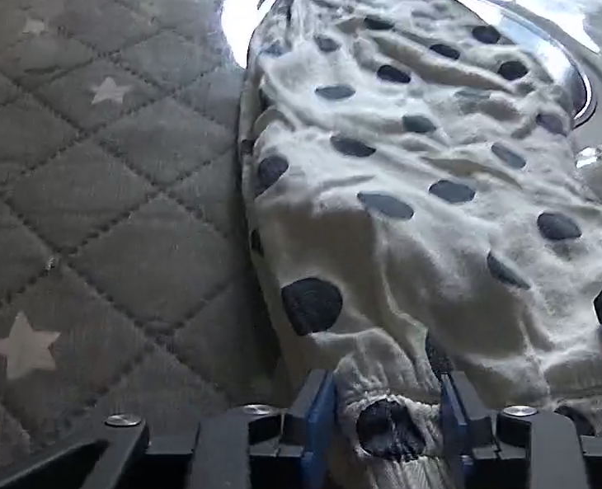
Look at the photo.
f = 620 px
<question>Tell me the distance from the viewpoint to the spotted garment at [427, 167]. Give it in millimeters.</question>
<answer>Around 267 millimeters</answer>
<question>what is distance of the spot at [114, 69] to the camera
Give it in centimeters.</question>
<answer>Around 31.8 centimeters</answer>
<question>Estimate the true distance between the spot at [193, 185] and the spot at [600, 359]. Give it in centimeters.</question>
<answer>Around 17.4 centimeters</answer>
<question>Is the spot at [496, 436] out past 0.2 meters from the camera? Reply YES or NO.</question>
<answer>NO</answer>
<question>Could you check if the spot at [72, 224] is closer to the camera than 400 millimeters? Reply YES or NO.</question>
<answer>YES</answer>
